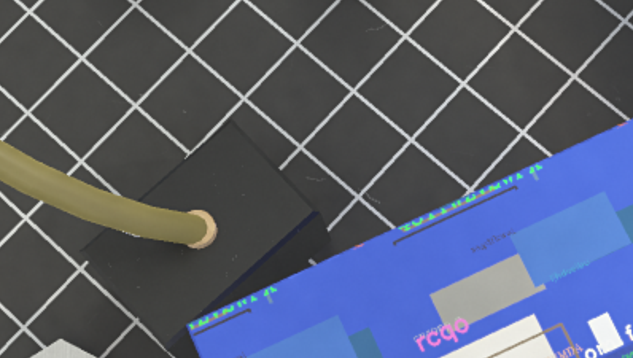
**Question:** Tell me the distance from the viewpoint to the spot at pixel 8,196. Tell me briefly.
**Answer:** It's about 68.8cm away.

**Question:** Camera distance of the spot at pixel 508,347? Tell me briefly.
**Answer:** 42.4cm, roughly.

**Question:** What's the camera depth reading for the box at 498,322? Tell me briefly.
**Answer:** 42.6cm.

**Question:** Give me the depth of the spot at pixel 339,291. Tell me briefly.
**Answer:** That's 43.4cm.

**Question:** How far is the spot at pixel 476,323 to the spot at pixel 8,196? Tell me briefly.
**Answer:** Roughly 32.2cm in a straight line.

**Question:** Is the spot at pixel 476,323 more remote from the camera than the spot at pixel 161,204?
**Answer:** No

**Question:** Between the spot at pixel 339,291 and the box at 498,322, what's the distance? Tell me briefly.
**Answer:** About 4.7cm apart.

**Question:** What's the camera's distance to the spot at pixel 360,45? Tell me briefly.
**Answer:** Depth: 69.1cm.

